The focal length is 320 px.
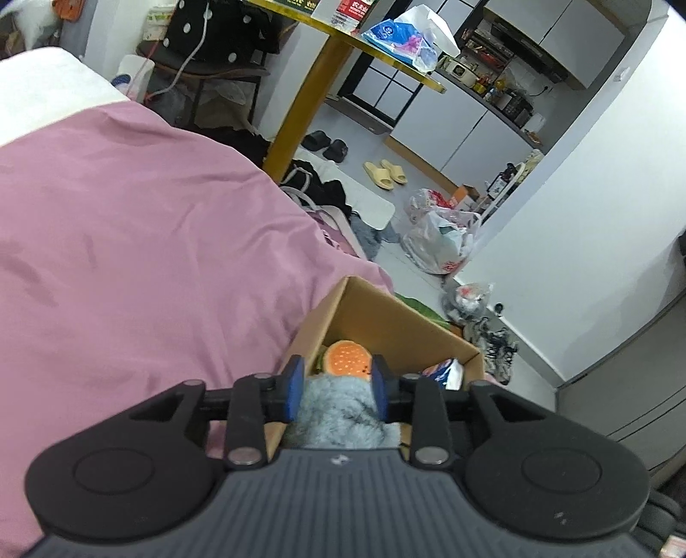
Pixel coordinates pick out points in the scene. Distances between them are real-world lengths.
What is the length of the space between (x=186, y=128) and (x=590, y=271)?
165.2cm

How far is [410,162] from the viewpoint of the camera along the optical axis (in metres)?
2.245

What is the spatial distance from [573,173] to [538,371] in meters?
0.979

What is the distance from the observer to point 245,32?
796 mm

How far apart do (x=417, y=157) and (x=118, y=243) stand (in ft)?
7.632

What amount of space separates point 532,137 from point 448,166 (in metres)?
0.709

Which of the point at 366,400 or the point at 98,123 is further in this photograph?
the point at 98,123

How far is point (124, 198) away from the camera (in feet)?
0.969

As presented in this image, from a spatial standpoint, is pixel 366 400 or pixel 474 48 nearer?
pixel 366 400

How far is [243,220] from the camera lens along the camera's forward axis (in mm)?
361

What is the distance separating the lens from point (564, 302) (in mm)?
1148

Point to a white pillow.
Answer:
(47, 90)

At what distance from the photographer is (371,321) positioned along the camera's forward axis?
0.288 metres

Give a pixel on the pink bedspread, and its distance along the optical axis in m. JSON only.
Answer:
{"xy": [129, 240], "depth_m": 0.271}

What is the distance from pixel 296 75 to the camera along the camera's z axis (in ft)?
4.020

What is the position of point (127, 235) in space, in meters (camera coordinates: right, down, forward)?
(-0.216, -0.052, 0.272)

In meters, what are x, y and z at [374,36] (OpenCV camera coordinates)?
(0.073, -0.496, 0.487)

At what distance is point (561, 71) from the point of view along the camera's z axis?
57.94 inches
